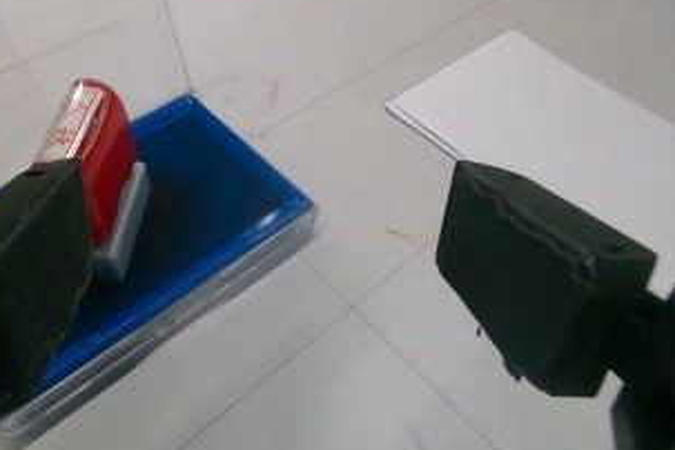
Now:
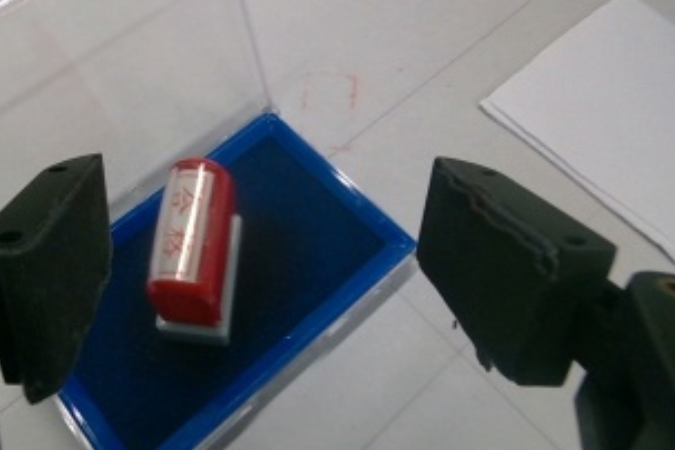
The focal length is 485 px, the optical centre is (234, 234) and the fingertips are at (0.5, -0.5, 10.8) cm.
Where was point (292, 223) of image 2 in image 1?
[200, 184]
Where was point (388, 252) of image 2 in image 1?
[285, 209]
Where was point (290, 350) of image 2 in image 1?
[182, 286]
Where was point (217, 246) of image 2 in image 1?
[109, 166]
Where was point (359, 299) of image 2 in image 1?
[254, 248]
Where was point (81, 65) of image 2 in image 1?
[31, 62]
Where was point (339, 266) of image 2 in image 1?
[239, 219]
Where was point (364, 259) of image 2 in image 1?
[263, 215]
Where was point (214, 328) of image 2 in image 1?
[103, 251]
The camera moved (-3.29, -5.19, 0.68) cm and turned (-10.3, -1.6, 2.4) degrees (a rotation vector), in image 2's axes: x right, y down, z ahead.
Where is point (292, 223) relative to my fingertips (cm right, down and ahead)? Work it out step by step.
Same point in image 1: (200, 184)
Lens distortion: small
Without the rotation = (200, 184) rotated by (10.3, 1.6, -2.4) degrees = (209, 95)
Parallax in y = 95 - 223 = -128 px
Pixels from centre = 95 - 234 = -139 px
Depth = (focal length * move down - pixels from centre * move ahead) / parallax = (485 * (-5.19) - (-139) * 0.68) / (-128) = (-2517.15 - (-94.52)) / (-128) = -2422.63 / (-128) = 18.9 cm
Right of the camera = (x - centre x) * depth / focal length = (292 - 234) * 18.9 / 485 = 2.3 cm
Down from the camera = (y - centre y) * depth / focal length = (223 - 234) * 18.9 / 485 = -0.4 cm
Offset = (right, down, depth) - fingertips = (2.3, -0.4, 18.9) - (0.5, -0.5, 10.8) = (1.8, 0.1, 8.1) cm
Would closing now pinch that exact spot? no
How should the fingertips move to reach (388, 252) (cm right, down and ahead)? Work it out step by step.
Same point in image 1: (285, 209)
Lens distortion: small
Without the rotation = (285, 209) rotated by (10.3, 1.6, -2.4) degrees = (297, 117)
Parallax in y = 117 - 252 = -135 px
Pixels from centre = 117 - 234 = -117 px
Depth = (focal length * move down - pixels from centre * move ahead) / parallax = (485 * (-5.19) - (-117) * 0.68) / (-135) = (-2517.15 - (-79.56)) / (-135) = -2437.59 / (-135) = 18.1 cm
Right of the camera = (x - centre x) * depth / focal length = (388 - 234) * 18.1 / 485 = 5.7 cm
Down from the camera = (y - centre y) * depth / focal length = (252 - 234) * 18.1 / 485 = 0.7 cm
Offset = (right, down, depth) - fingertips = (5.7, 0.7, 18.1) - (0.5, -0.5, 10.8) = (5.2, 1.2, 7.3) cm
Would closing now pinch that exact spot? no
